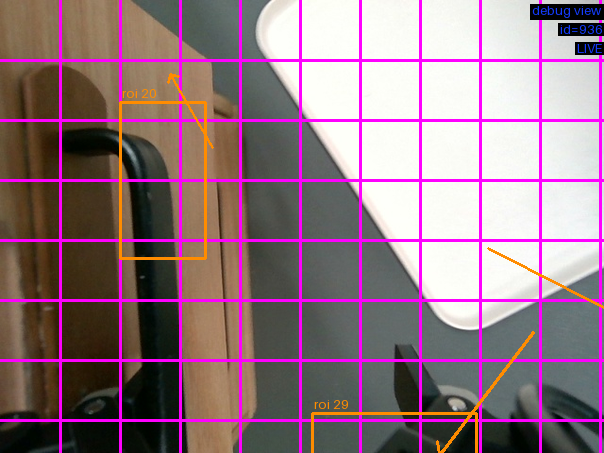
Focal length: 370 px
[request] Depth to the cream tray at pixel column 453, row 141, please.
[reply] About 34.4 centimeters from the camera.
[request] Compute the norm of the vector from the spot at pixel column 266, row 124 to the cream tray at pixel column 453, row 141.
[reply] I get 19.2 centimeters.
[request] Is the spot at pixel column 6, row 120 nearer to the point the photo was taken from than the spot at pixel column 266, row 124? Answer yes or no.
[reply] Yes
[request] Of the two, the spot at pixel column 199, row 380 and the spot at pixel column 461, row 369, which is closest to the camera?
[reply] Closer: the spot at pixel column 199, row 380
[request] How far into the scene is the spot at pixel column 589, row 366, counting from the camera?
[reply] The spot at pixel column 589, row 366 sits about 33.0 centimeters away.
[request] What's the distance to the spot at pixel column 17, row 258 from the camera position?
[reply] The spot at pixel column 17, row 258 sits about 11.3 centimeters away.
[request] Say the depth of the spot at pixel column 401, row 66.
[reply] It's 35.1 centimeters away.
